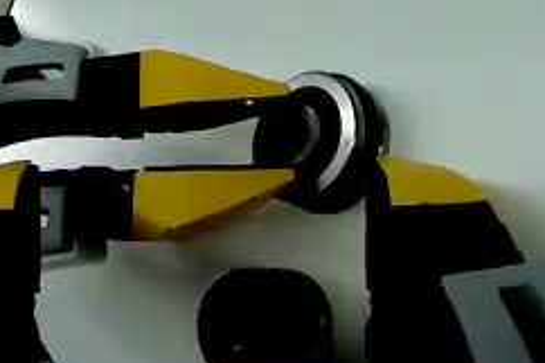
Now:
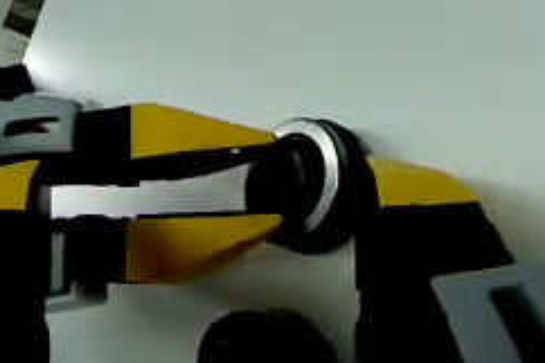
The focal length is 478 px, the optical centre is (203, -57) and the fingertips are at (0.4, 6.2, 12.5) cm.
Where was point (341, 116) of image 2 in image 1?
[354, 73]
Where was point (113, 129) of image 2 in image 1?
[120, 77]
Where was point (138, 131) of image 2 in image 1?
[147, 80]
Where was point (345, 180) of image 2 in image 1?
[362, 137]
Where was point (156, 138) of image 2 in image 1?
[165, 87]
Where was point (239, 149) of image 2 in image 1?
[253, 101]
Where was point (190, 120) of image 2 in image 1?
[201, 69]
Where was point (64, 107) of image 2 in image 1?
[68, 52]
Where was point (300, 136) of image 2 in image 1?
[315, 89]
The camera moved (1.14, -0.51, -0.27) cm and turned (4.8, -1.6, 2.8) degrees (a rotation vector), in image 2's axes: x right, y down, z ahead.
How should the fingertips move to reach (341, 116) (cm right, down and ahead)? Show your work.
In image 1: (354, 73)
Lens distortion: significant, but it mostly cancels in the depth
With the camera's turn undone = (354, 73) rotated by (-4.8, 1.6, -2.8) degrees = (380, 110)
Parallax in x = 380 - 341 = 39 px
Pixels from centre = 380 - 203 = 177 px
Depth = (focal length * move right - pixels from centre * move ahead) / parallax = (478 * 1.14 - 177 * (-0.27)) / 39 = (544.92 - (-47.79)) / 39 = 592.71 / 39 = 15.2 cm
Right of the camera ~ 4.7 cm
Down from the camera ~ 5.9 cm
From the fingertips = (right, down, depth) - fingertips = (4.7, 5.9, 15.2) - (0.4, 6.2, 12.5) = (4.3, -0.3, 2.7) cm
Would the fingertips close on that exact spot? no
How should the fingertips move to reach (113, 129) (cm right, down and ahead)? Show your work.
In image 1: (120, 77)
Lens distortion: too large to triangulate
Depth by eye ~ 15.0 cm
Right of the camera ~ -3.0 cm
Down from the camera ~ 6.2 cm
From the fingertips = (right, down, depth) - fingertips = (-3.0, 6.2, 15.0) - (0.4, 6.2, 12.5) = (-3.4, 0.0, 2.5) cm
Would the fingertips close on that exact spot? no
